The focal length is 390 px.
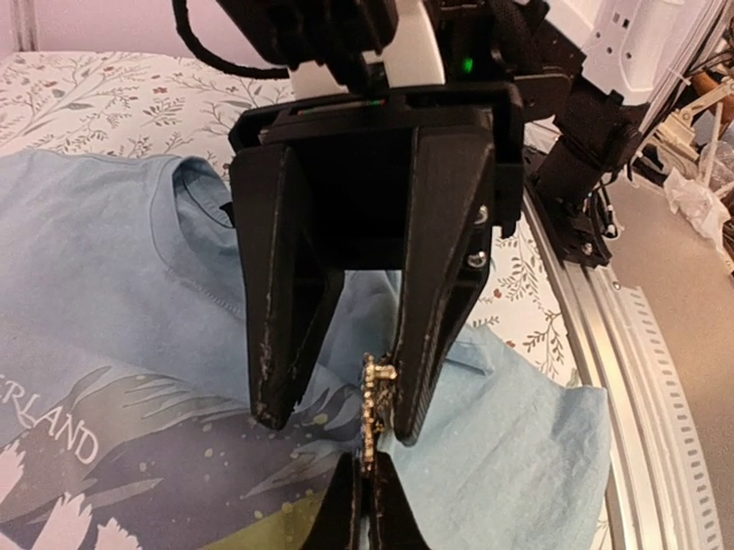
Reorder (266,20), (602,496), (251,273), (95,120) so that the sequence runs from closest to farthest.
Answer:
(266,20) < (251,273) < (602,496) < (95,120)

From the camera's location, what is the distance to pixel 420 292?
0.087 meters

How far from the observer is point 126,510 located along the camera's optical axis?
0.123 meters

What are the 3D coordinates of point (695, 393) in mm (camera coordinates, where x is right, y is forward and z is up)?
(311, 262, -116)

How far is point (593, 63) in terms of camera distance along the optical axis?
0.265m

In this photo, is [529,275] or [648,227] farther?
[648,227]

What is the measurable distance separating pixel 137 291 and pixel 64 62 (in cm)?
41.2

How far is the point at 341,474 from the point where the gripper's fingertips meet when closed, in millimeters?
16

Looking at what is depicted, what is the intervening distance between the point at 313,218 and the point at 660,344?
0.349m

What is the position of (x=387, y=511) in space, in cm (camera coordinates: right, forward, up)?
(0.5, 6.5, -4.6)

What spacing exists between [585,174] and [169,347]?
38.0 centimetres

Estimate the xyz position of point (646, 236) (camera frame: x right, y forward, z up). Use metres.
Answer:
(0.374, 0.424, 0.044)

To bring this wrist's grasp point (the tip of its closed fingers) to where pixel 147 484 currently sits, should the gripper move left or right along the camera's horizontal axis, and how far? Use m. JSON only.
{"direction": "left", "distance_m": 0.092}

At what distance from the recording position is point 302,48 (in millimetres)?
87

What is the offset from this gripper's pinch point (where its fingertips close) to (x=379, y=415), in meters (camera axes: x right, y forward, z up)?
(0.003, -0.006, 0.018)

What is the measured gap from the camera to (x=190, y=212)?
0.238 metres

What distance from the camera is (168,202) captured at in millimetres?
236

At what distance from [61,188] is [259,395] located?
252mm

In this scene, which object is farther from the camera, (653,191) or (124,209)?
(653,191)

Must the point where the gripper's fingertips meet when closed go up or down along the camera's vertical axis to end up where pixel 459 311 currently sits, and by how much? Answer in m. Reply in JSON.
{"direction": "up", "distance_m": 0.039}

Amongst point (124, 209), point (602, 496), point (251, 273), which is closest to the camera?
point (251, 273)

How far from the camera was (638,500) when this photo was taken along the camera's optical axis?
186mm

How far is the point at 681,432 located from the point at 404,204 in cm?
31.2

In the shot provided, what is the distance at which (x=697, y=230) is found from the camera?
0.525 meters

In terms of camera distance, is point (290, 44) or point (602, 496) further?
point (602, 496)

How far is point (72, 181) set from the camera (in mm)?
228

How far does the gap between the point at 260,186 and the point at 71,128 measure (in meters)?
0.310
